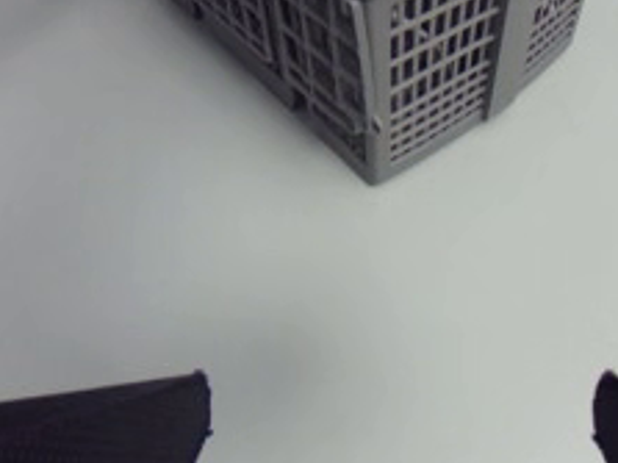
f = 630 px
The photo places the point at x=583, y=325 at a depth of 23.9cm.
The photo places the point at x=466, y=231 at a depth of 26.7cm.
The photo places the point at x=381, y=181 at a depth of 27.8cm.
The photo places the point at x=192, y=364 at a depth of 25.5cm.
